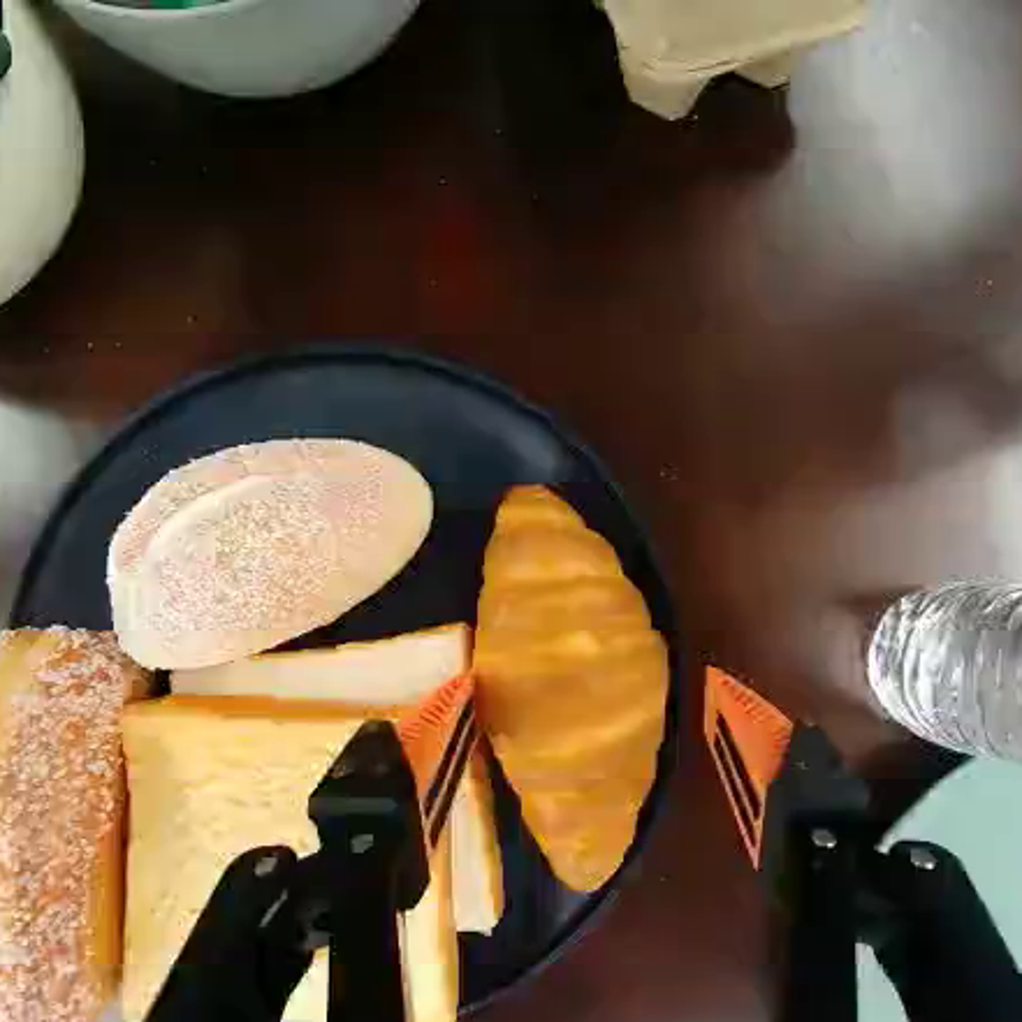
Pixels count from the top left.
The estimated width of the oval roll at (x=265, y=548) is 6 cm.
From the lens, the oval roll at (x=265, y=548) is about 17 cm away.
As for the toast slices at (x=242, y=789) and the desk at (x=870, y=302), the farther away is the desk.
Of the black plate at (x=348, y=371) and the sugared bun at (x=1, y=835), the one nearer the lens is the sugared bun.
